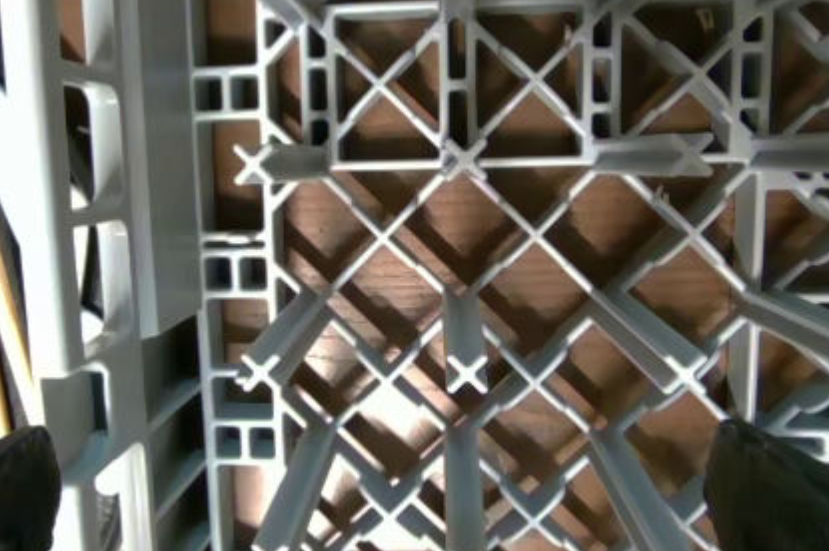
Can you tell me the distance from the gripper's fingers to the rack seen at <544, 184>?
17.1 cm
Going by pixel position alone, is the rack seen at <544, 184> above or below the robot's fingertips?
above
